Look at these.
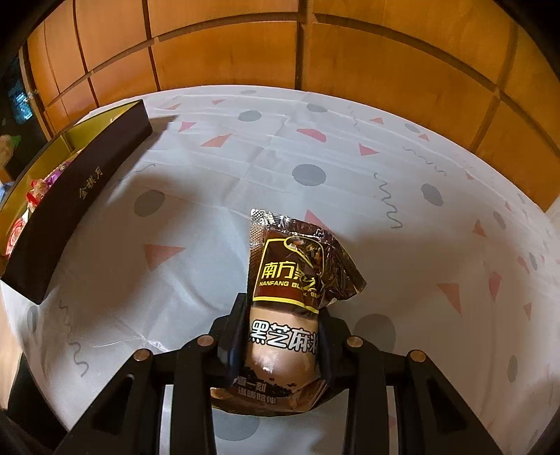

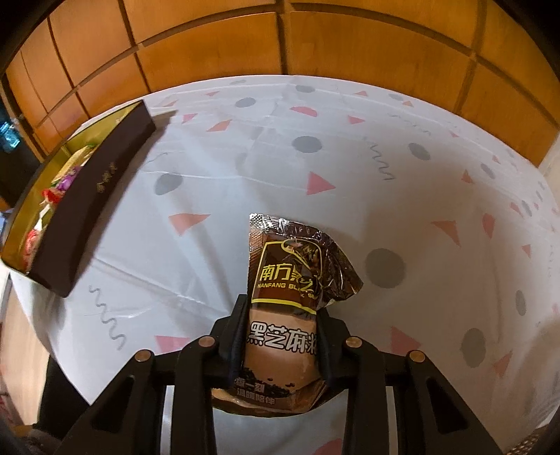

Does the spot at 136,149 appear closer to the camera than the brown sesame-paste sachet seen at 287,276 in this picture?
no
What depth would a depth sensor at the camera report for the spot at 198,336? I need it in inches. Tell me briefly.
4.6 inches.
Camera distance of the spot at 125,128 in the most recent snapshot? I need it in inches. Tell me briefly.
7.4 inches from the camera.
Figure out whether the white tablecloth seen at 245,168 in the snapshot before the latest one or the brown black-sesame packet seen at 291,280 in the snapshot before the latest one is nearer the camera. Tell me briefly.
Going with the brown black-sesame packet.
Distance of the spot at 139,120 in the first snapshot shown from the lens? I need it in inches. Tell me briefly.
7.9 inches from the camera.
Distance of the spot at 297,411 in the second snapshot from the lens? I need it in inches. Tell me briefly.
Close to 2.8 inches.
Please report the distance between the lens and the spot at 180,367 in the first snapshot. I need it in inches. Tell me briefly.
Estimated at 2.4 inches.
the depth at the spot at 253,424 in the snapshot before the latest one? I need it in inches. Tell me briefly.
Around 3.3 inches.
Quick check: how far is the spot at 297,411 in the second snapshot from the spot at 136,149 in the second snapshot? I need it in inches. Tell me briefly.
About 12.5 inches apart.
